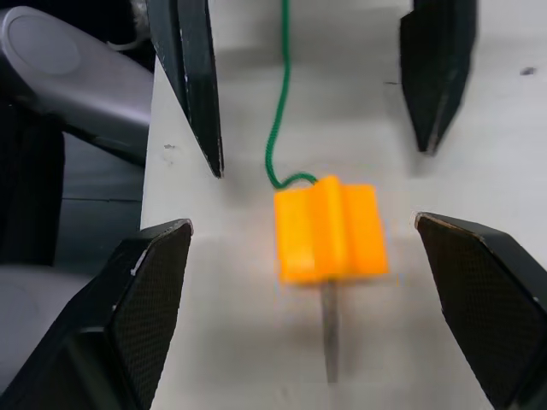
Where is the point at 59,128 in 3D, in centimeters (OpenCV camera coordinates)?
(-21.4, -7.5, 33.1)

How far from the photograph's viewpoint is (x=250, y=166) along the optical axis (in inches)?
5.10

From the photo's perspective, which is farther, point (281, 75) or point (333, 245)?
point (281, 75)

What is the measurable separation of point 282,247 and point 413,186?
0.195 feet

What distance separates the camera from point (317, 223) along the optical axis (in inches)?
3.84

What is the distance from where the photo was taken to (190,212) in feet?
0.41

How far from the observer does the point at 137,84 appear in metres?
0.33

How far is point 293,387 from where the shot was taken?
10.2cm

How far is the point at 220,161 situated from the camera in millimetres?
98

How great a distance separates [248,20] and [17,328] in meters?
0.26

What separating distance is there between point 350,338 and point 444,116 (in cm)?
7.7

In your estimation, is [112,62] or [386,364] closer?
[386,364]

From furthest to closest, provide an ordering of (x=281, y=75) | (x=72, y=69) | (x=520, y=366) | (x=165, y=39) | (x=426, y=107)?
(x=72, y=69), (x=281, y=75), (x=426, y=107), (x=165, y=39), (x=520, y=366)

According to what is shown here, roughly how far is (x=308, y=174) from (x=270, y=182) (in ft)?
0.05

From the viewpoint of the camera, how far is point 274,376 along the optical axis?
103 mm

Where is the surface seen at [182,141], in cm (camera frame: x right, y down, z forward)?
(-3.6, -2.5, 13.3)

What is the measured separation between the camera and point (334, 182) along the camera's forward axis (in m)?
0.10

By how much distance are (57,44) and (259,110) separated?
25.5 centimetres

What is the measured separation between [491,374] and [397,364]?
0.03 m

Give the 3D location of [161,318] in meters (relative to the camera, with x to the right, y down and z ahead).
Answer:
(-0.025, 0.026, 0.076)

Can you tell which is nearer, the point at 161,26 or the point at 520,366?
the point at 520,366

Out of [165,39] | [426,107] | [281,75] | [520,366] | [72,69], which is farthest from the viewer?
[72,69]

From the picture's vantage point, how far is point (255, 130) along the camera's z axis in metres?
0.14
